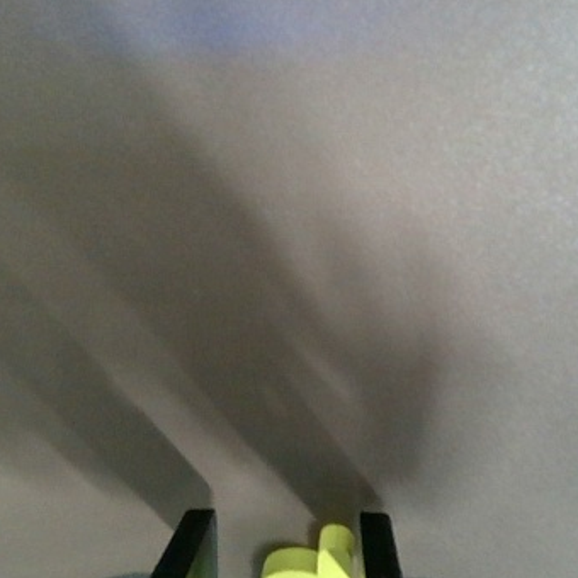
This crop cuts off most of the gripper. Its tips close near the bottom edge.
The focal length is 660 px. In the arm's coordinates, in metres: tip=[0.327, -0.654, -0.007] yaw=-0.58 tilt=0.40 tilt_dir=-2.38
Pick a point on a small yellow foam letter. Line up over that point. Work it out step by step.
Small yellow foam letter: at (293, 572)
Going straight down, the gripper lands at: (285, 569)
Offset right in the image: about 0.004 m
Offset up in the image: about 0.004 m
Image right, in the arm's axes = (cos(yaw), sin(yaw)) = (cos(-0.58), sin(-0.58)) = (0.836, -0.548)
Image up, in the arm's axes = (-sin(yaw), cos(yaw)) = (0.548, 0.836)
Move = offset right * image right + offset up * image up = 0.004 * (0.836, -0.548) + 0.004 * (0.548, 0.836) = (0.006, 0.001) m
Target = tip + move = (0.327, -0.654) + (0.006, 0.001) = (0.333, -0.653) m
Length of the move = sqrt(0.006^2 + 0.001^2) = 0.006 m
Lined up to begin with (within 0.02 m)? 0.006 < 0.02, so yes
